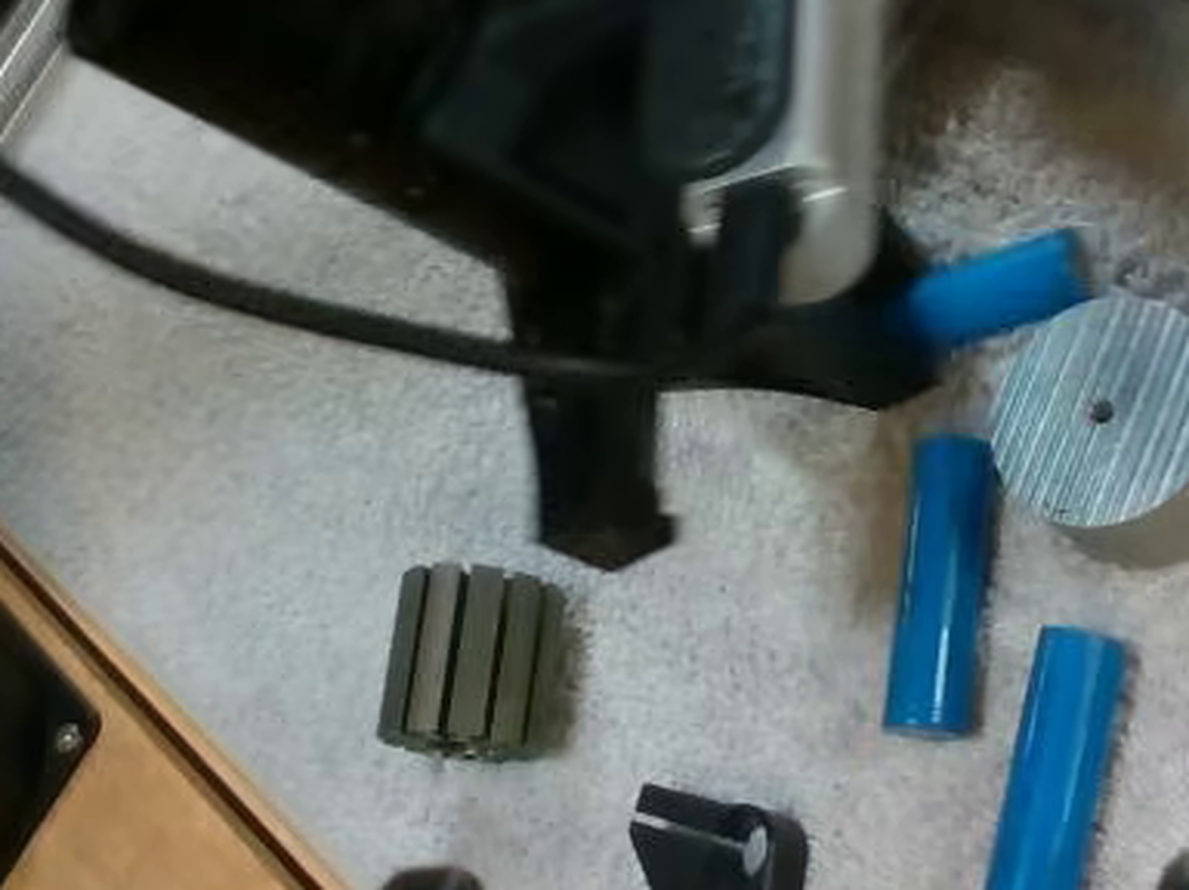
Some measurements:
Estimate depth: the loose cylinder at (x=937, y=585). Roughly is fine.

approximately 39cm

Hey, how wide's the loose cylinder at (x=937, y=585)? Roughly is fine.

approximately 2cm

